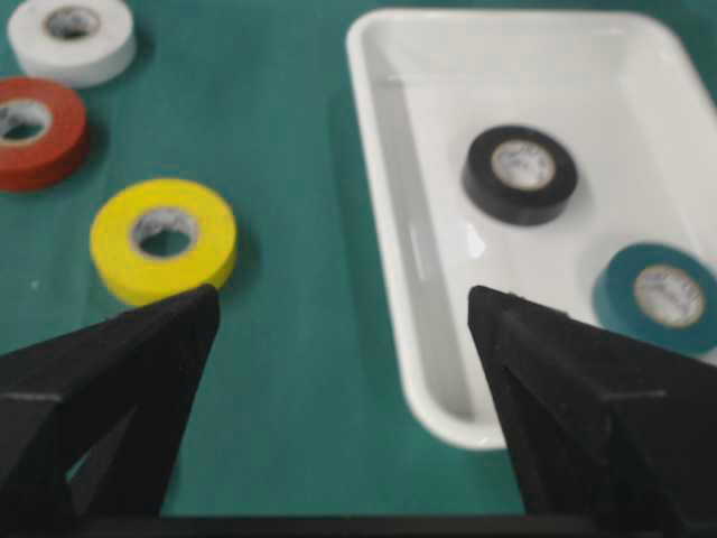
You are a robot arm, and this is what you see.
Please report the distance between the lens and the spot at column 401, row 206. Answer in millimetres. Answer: approx. 425 mm
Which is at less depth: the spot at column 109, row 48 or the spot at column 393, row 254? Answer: the spot at column 393, row 254
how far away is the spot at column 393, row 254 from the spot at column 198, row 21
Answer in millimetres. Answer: approx. 248 mm
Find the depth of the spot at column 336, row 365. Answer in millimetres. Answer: approx. 368 mm
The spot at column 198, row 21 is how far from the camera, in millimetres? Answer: approx. 497 mm
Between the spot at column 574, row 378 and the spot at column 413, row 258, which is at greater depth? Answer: the spot at column 413, row 258
